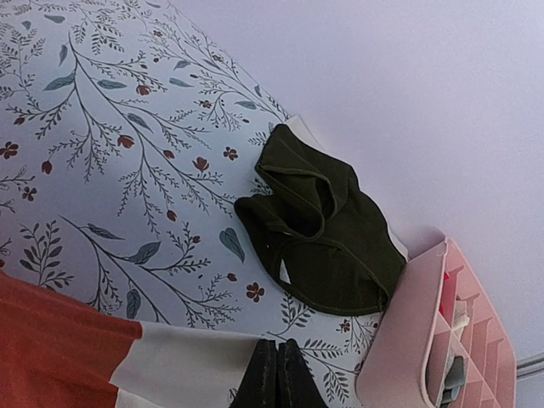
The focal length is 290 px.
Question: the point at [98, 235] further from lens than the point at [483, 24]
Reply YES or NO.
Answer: NO

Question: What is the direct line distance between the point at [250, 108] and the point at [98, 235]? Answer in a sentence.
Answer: A straight line from the point at [250, 108] to the point at [98, 235] would be 24.4cm long.

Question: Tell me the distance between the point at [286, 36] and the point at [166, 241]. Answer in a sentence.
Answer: The direct distance between the point at [286, 36] and the point at [166, 241] works out to 29.7cm.

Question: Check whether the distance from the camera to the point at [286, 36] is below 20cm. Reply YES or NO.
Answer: NO

